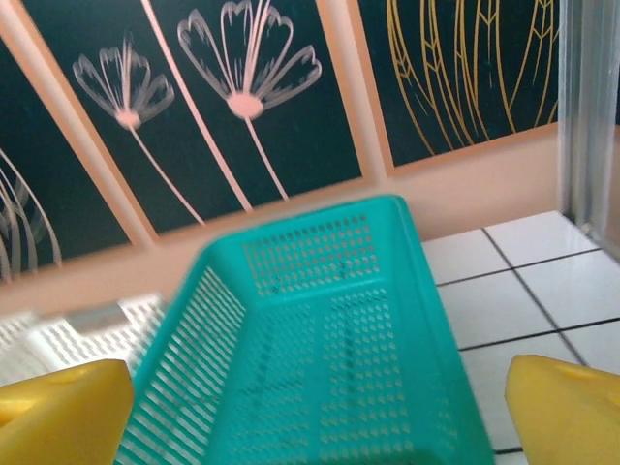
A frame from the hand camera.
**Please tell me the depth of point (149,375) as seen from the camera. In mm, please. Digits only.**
327

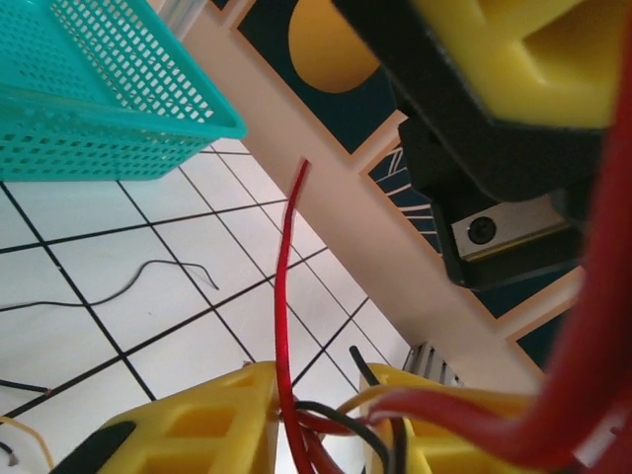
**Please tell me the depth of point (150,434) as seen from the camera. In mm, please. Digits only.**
61

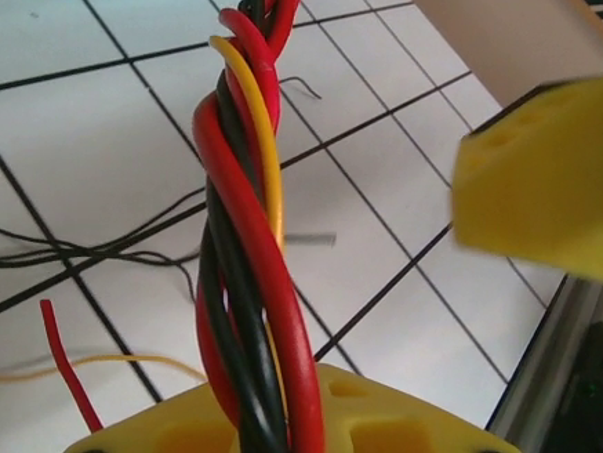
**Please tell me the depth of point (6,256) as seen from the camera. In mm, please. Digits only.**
221

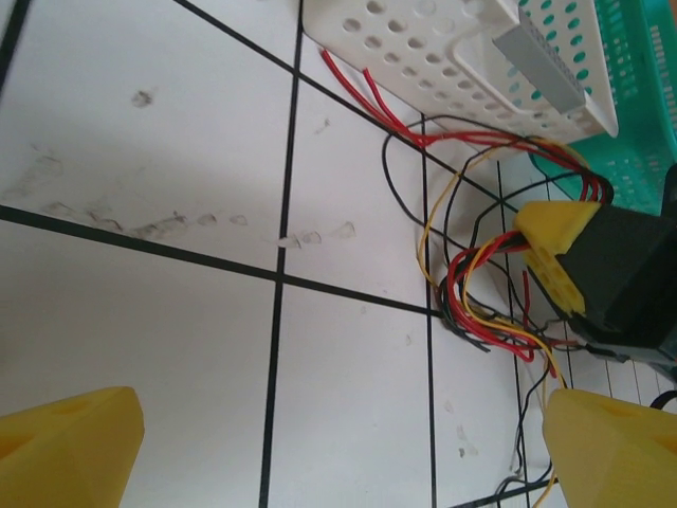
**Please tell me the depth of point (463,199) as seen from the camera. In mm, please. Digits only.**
283

